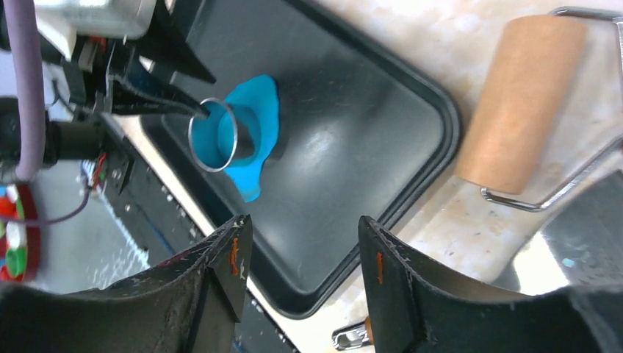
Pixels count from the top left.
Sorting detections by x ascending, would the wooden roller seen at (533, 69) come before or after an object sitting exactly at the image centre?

after

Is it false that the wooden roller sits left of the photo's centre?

yes

